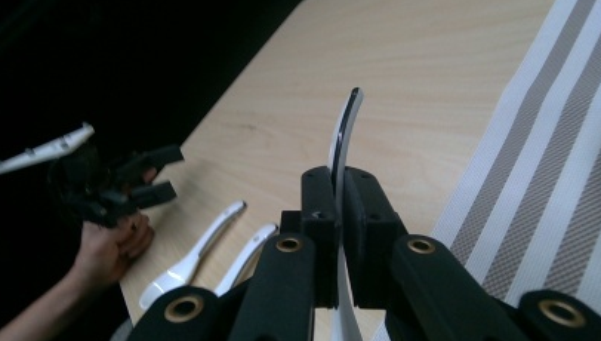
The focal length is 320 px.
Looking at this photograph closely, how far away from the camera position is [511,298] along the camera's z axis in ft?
0.492

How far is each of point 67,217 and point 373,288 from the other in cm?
38.2

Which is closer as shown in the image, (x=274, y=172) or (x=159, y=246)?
(x=274, y=172)

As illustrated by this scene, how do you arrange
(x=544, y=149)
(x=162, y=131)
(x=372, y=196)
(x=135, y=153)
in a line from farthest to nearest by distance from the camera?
(x=162, y=131) → (x=135, y=153) → (x=544, y=149) → (x=372, y=196)

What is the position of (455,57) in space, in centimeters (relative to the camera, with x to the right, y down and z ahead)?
(13.4, -9.8, 27.5)

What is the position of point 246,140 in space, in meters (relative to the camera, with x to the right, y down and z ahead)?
(-0.073, -0.041, 0.436)

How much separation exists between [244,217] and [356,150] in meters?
0.131

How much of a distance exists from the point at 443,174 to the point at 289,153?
0.173m

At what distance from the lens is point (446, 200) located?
7.88 inches

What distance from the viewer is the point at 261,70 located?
575 mm

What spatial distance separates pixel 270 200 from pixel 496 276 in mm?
205

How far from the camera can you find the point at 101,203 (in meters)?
0.340

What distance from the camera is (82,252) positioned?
1.222 feet

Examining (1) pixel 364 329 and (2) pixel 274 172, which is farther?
(2) pixel 274 172

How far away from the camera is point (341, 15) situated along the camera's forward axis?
0.494 m

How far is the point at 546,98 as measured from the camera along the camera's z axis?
19.8 centimetres

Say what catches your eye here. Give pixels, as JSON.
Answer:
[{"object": "white spoon", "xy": [344, 137]}]

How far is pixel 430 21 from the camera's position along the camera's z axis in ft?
1.089
